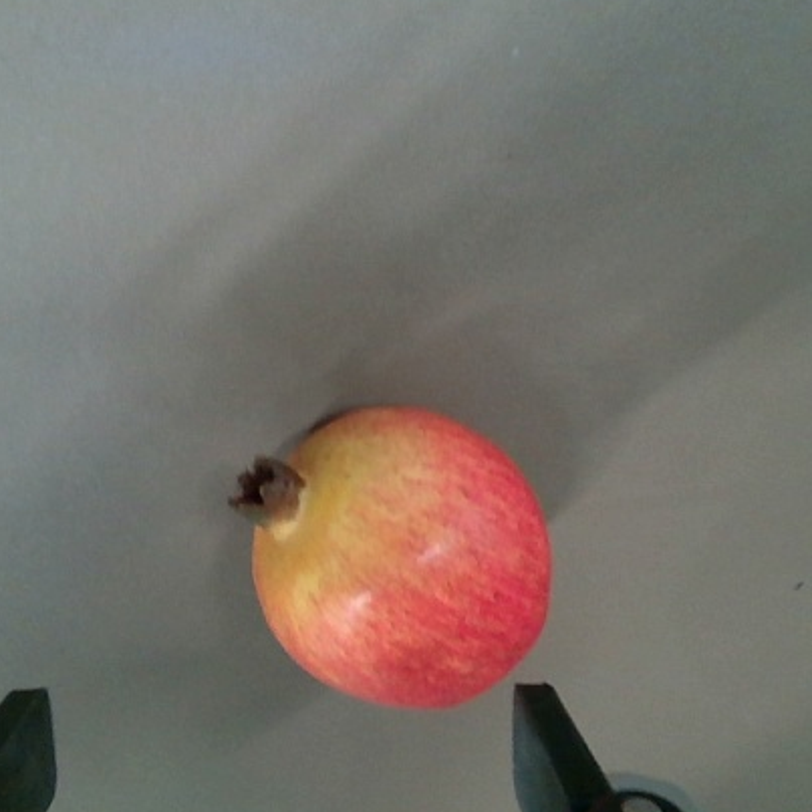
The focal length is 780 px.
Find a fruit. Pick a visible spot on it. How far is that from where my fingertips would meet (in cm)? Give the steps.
Where the fingertips would meet: at (284, 700), depth ≈ 16.4 cm
Fruit: at (399, 534), depth ≈ 17.1 cm
Forward = object depth − fingertip depth = 17.1 − 16.4 = 0.7 cm
Right of the fingertips ≈ 2.5 cm
Down from the fingertips ≈ -3.4 cm
Total distance = √(forward² + right² + down²) = √(0.7² + 2.5² + (-3.4)²) = 4.3 cm
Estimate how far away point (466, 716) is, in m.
0.289
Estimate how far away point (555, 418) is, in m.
0.234
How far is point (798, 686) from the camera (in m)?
0.304
